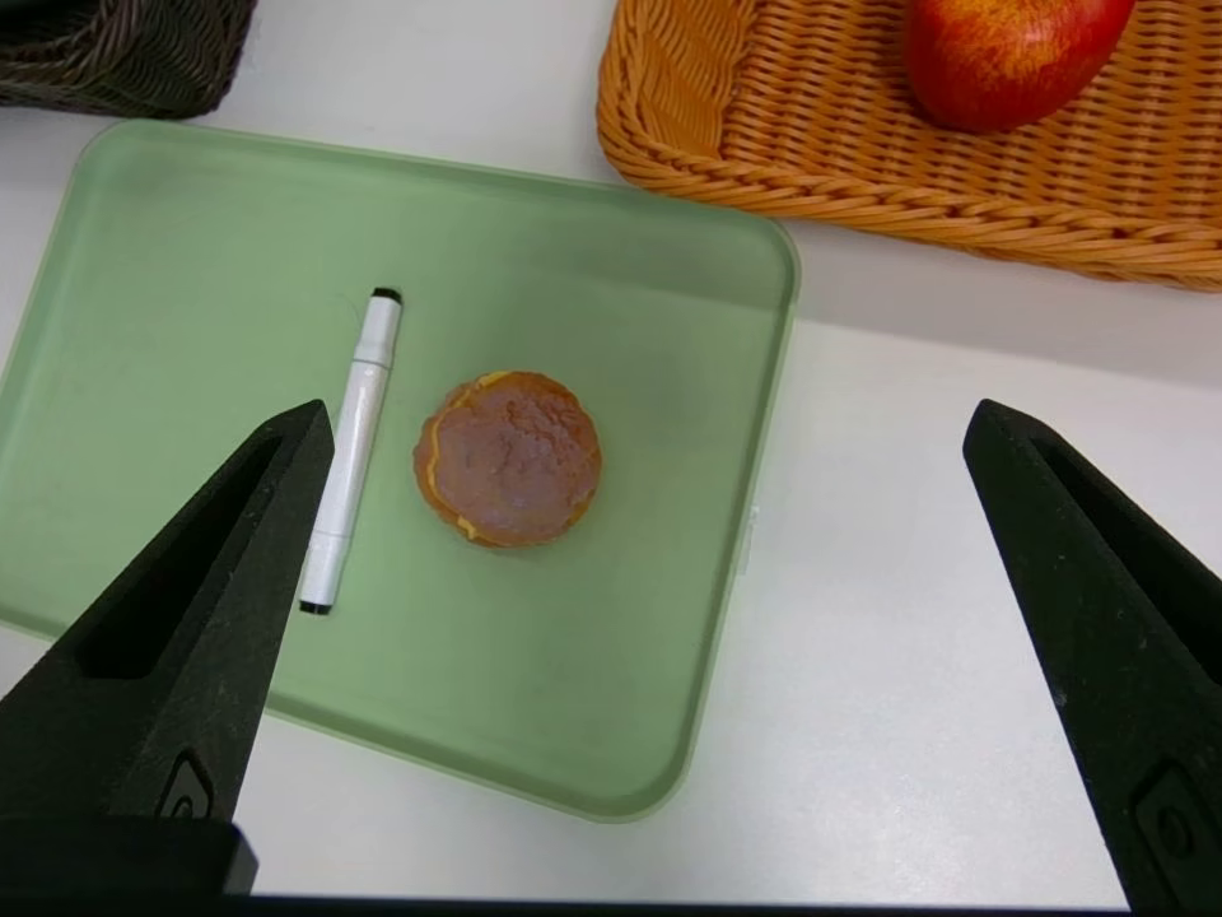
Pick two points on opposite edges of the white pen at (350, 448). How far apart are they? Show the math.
Actual span ≈ 15.3 cm
Endpoints: (312, 611), (388, 289)
Span in pixels = sqrt((388 - 312)^2 + (611 - 289)^2) = 331 px
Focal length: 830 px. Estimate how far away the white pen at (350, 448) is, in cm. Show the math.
Depth = focal length * actual span / span in pixels = 830 * 15.3 / 331 = 38.4 cm
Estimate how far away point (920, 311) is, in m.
0.359
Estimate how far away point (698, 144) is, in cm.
35.5
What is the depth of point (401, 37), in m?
0.432
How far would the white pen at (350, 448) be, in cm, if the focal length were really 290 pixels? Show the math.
Depth = focal length * actual span / span in pixels = 290 * 15.3 / 331 = 13.4 cm
